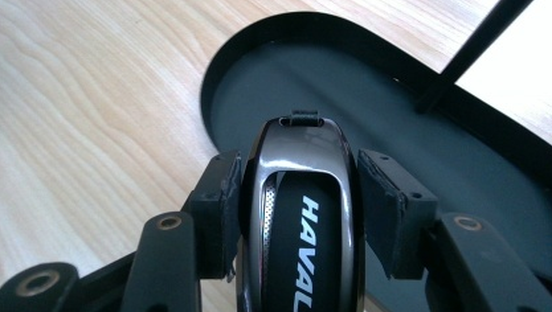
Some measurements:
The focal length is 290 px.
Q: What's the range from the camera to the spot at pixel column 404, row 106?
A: Approx. 23.7 cm
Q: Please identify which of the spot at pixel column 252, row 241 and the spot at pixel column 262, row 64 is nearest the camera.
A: The spot at pixel column 252, row 241
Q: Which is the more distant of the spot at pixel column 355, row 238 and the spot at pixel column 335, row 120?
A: The spot at pixel column 335, row 120
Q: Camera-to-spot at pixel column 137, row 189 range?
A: Approx. 22.2 cm
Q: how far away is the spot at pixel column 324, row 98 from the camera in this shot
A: Approx. 24.2 cm
